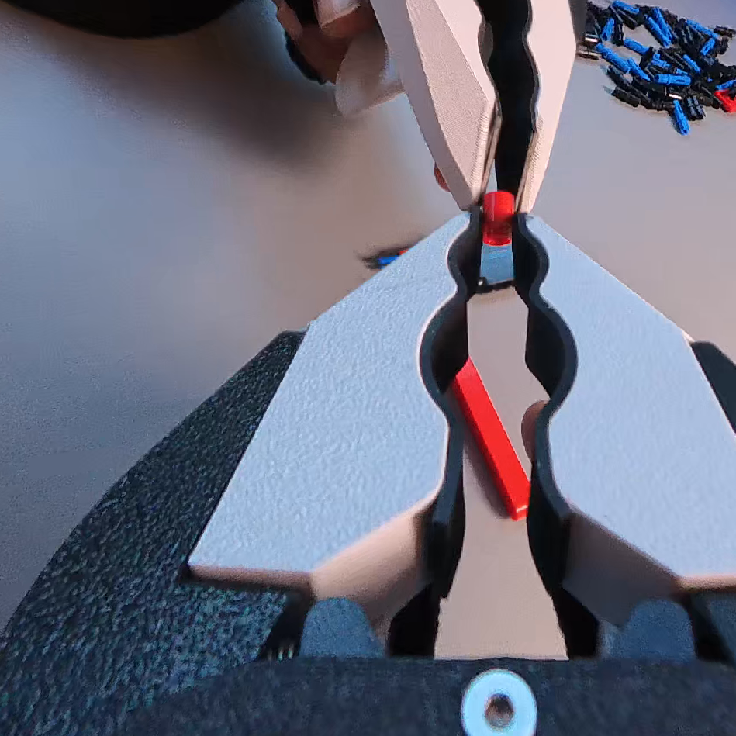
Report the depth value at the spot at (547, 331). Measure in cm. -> Looks like 9.8 cm.
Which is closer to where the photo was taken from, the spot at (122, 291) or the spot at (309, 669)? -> That would be the spot at (309, 669).
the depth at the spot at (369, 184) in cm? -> Somewhere near 25.1 cm.
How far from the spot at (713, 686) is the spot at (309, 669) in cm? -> Roughly 3.3 cm.
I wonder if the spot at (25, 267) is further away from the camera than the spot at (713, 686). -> yep
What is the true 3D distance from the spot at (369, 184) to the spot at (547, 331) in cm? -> Approximately 17.1 cm.
